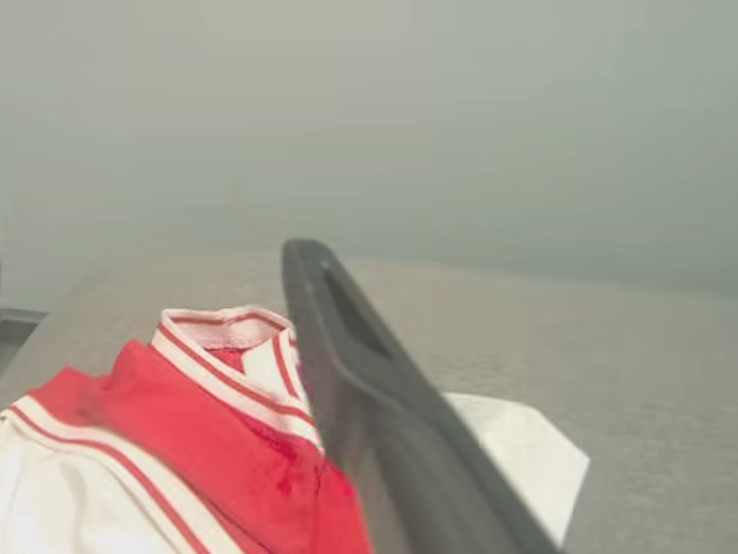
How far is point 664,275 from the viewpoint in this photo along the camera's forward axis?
77.5 centimetres

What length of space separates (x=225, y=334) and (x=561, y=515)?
14.6cm

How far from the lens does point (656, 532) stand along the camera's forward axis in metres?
0.32

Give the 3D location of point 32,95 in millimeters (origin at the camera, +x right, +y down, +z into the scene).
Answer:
(-328, -176, 656)

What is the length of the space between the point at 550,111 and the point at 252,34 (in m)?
0.27

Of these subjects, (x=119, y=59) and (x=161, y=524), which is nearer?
(x=161, y=524)

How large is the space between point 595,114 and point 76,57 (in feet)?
1.53

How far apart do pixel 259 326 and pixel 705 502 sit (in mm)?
184

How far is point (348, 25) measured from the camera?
24.74 inches

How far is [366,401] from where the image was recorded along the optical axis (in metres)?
0.08

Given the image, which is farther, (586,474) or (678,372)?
(678,372)

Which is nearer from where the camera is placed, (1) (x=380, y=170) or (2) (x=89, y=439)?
(2) (x=89, y=439)

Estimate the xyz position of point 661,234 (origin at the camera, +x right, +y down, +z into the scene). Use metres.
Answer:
(0.255, -0.042, 0.751)

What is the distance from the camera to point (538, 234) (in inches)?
29.60

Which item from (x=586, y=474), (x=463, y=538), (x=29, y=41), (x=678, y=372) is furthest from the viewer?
(x=29, y=41)

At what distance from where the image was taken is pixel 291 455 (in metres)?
0.28

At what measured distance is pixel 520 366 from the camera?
396 mm

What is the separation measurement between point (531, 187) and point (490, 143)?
0.06 meters

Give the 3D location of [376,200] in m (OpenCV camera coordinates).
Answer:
(0.007, -0.073, 0.730)

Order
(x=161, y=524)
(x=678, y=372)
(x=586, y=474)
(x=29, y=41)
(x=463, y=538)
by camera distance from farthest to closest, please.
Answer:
(x=29, y=41) > (x=678, y=372) > (x=586, y=474) > (x=161, y=524) > (x=463, y=538)

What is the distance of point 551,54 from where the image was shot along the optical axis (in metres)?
0.65

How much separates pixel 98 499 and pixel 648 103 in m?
0.58

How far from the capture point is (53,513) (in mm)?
238
